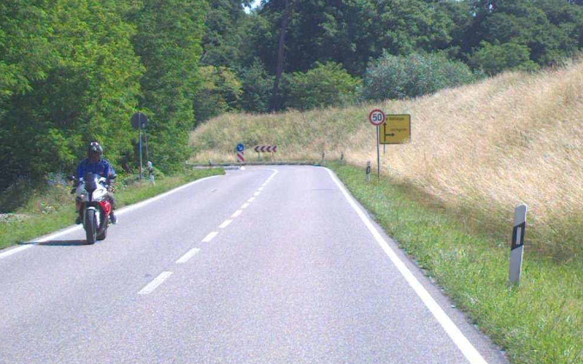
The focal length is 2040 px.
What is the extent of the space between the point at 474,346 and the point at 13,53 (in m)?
36.8

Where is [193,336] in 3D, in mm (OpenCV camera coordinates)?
(-782, 1230, 16295)

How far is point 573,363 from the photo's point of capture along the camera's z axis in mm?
13449

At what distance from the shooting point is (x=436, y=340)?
634 inches

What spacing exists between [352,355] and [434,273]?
9639mm

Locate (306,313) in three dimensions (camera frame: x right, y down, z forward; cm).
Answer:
(14, 119, 1857)

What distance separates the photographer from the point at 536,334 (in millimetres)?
15370

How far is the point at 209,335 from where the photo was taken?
16.5m

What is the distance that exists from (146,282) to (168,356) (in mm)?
8022

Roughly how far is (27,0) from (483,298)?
33.3 metres

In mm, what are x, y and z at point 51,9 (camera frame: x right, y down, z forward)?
(-5958, -4274, 50824)

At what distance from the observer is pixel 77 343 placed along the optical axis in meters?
15.7

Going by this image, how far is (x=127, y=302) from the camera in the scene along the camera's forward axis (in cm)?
1996

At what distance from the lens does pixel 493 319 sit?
59.0 ft

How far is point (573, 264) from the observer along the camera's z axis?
24.0 m

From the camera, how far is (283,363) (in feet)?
47.2
